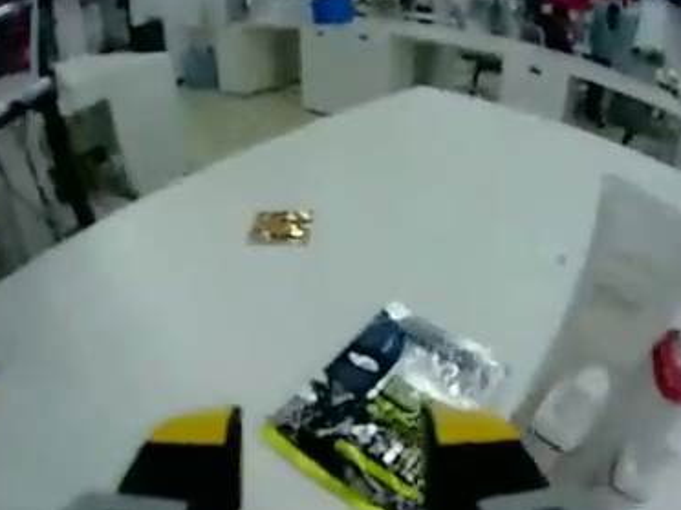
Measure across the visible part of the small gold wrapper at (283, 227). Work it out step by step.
Physical size ≈ 6.6 cm
Edge pixels: (251, 227), (310, 227)
Size in the image = 310 - 251 = 59 px
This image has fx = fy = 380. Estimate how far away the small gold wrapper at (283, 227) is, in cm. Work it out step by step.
Depth = focal length × physical size / size in the image = 380 × 6.6 / 59 = 42.5 cm
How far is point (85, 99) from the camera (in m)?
1.418
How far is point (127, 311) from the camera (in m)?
0.319
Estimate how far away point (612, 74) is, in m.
2.026
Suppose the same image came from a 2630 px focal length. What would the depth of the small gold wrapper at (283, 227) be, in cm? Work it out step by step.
Depth = focal length × physical size / size in the image = 2630 × 6.6 / 59 = 294.2 cm
